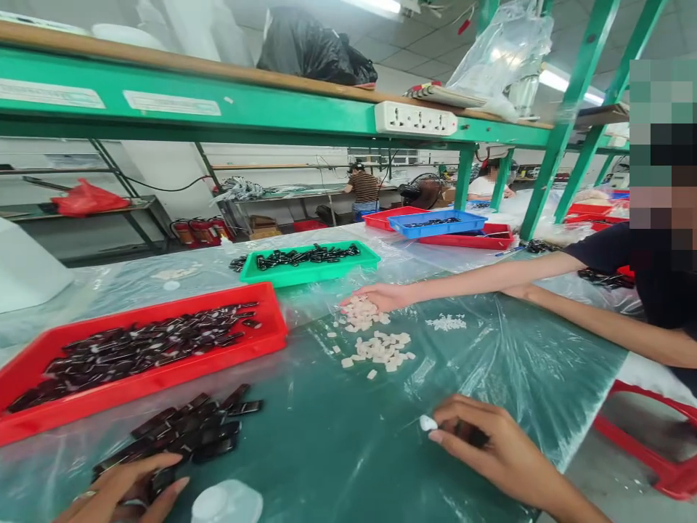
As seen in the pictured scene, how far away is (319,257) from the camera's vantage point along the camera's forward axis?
829 millimetres

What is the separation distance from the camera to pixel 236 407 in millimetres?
358

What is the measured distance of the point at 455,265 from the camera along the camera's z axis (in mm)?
705

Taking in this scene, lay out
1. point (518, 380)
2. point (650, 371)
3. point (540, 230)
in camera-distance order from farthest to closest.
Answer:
point (540, 230) > point (650, 371) > point (518, 380)

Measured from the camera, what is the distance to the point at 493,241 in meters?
0.766

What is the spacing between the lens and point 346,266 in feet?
2.239

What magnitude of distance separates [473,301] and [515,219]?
0.761m

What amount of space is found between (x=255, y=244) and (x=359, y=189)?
2.074 m

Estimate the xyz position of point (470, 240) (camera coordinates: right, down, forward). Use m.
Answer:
(0.463, -0.107, 0.787)

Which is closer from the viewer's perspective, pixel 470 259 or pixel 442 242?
pixel 470 259

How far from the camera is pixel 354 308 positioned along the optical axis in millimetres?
489

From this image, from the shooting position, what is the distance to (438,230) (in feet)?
2.680

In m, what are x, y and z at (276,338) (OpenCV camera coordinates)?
(-0.125, 0.184, 0.446)

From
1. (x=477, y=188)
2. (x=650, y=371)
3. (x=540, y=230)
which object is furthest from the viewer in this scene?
(x=477, y=188)

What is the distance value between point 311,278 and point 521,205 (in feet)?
3.927

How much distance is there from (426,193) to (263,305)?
4.864 ft

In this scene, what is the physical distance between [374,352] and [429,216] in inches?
34.20

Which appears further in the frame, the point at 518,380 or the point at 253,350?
the point at 253,350

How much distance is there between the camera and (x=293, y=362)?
1.370 ft

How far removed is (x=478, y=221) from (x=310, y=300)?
726 millimetres

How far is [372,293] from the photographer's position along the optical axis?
0.492 metres

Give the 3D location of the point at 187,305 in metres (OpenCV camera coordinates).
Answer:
(-0.363, 0.135, 0.612)

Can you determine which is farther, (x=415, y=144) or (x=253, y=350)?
(x=415, y=144)
